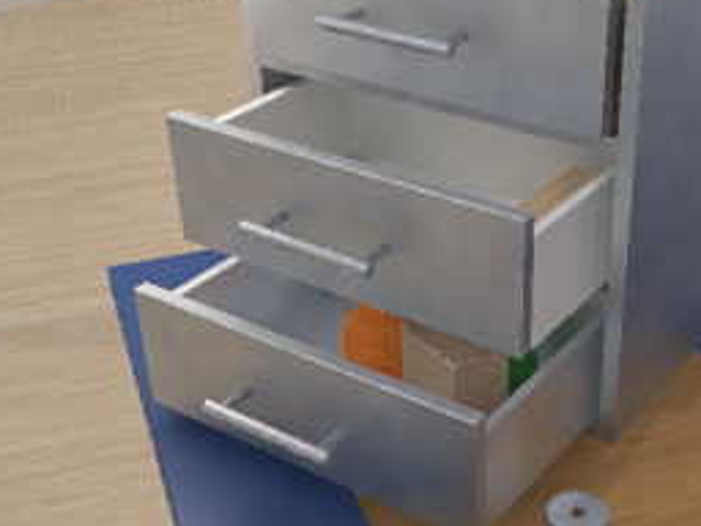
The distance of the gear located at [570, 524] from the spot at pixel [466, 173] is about 0.307 m.
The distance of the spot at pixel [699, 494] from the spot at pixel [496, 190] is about 0.288 m.
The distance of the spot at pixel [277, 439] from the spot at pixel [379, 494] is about 0.079 m.
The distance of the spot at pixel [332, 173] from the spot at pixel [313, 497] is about 0.231 m.
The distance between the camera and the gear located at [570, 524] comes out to 0.786 m.
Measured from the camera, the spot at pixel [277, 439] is 0.792 m away.
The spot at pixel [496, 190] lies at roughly 0.947 m from the camera.
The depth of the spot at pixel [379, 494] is 0.807 m.
